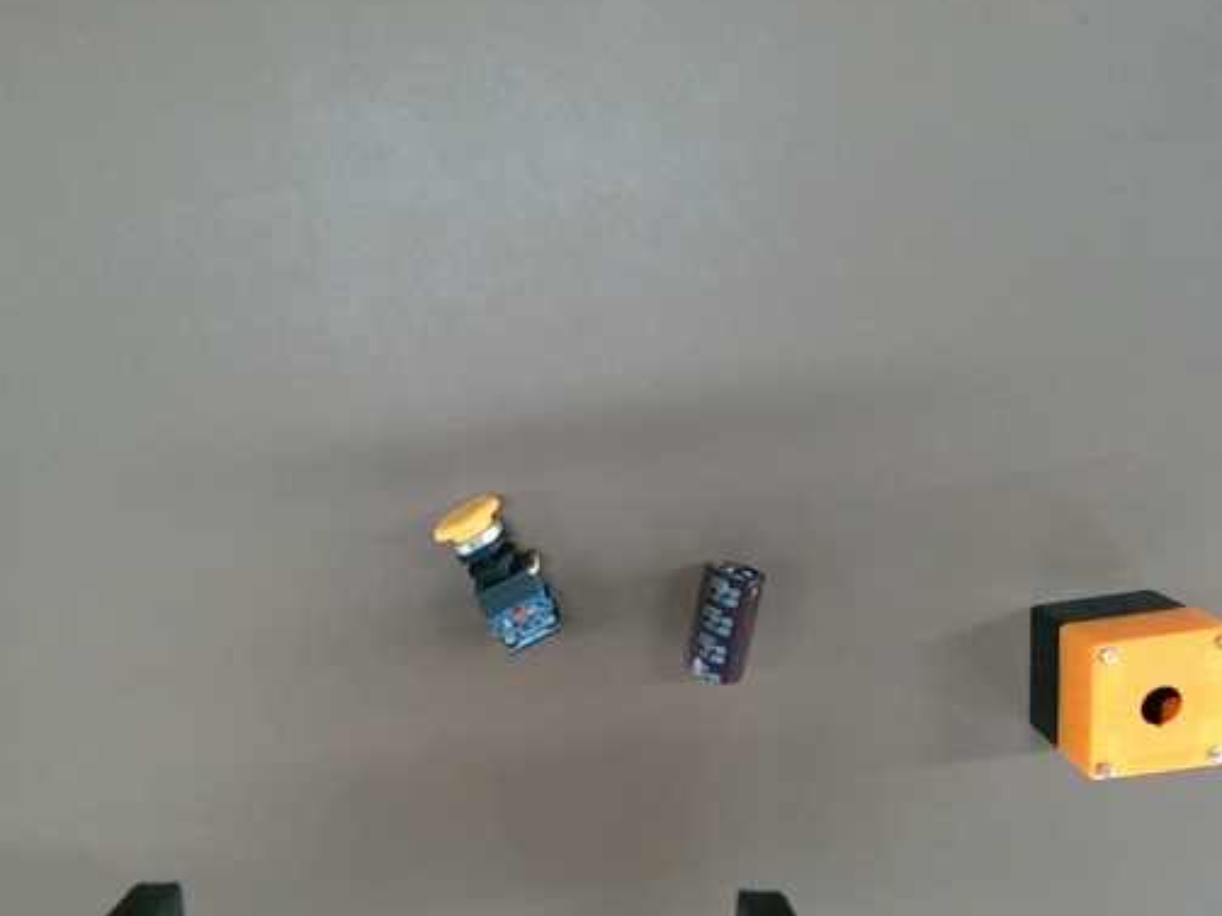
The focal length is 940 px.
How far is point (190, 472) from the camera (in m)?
0.51
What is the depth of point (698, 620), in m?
0.52
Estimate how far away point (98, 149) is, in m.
0.46
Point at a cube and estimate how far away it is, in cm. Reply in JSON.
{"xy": [1138, 688], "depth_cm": 47.3}
